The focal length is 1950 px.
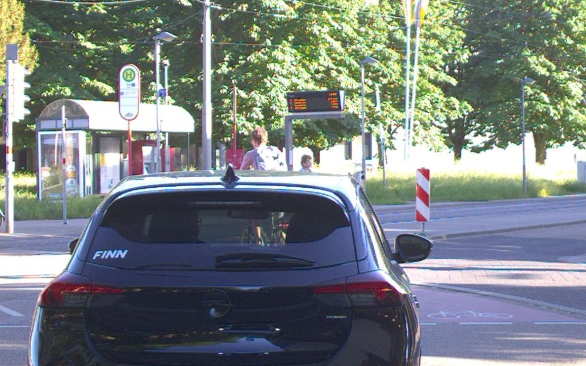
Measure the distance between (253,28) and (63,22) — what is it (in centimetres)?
657

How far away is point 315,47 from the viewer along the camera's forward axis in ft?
246

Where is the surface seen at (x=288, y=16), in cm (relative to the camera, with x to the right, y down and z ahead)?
(-14, -564, 6614)

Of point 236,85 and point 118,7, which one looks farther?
point 118,7

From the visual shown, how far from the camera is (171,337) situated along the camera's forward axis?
26.2 ft

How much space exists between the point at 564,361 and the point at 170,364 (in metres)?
7.08

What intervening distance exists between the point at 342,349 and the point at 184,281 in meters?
0.69

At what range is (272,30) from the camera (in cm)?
6685

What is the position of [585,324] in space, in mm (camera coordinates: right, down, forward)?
(2675, 1293, 17754)

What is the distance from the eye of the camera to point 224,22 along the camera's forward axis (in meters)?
57.9

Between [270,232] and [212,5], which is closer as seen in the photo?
[270,232]

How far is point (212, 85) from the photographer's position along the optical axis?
6823cm

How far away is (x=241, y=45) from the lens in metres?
67.7

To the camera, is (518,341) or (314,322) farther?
(518,341)

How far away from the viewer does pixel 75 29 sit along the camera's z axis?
6745 cm

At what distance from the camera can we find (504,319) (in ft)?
60.1

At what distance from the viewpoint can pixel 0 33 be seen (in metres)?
55.5

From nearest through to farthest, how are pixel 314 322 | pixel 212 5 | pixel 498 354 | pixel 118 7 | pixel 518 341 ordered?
1. pixel 314 322
2. pixel 498 354
3. pixel 518 341
4. pixel 212 5
5. pixel 118 7

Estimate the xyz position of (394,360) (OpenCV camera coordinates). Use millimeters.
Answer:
(408, 711, 7820)

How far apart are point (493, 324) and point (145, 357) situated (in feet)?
33.1

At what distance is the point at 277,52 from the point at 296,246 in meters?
59.9

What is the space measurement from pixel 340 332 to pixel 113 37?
2862 inches

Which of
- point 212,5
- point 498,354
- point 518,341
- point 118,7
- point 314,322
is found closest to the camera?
point 314,322
